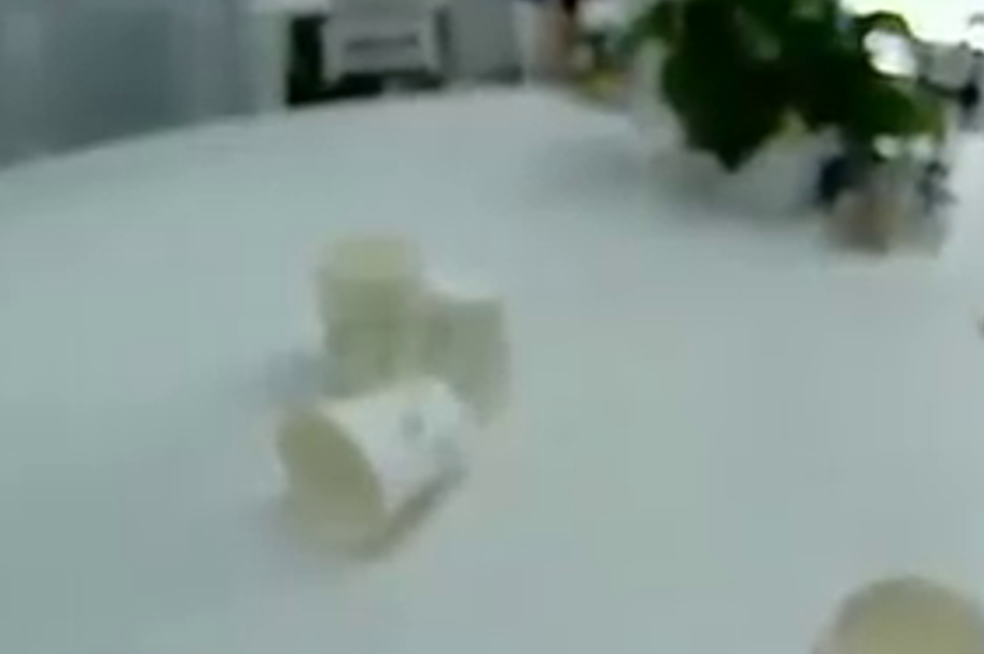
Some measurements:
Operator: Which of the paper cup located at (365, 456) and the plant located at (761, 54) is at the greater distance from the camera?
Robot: The plant, I'd say.
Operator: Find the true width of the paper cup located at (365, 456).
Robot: Close to 6.5 centimeters.
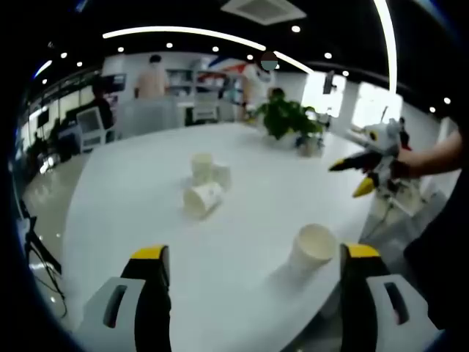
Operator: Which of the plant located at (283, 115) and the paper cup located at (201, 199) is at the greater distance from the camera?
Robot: The plant, I'd say.
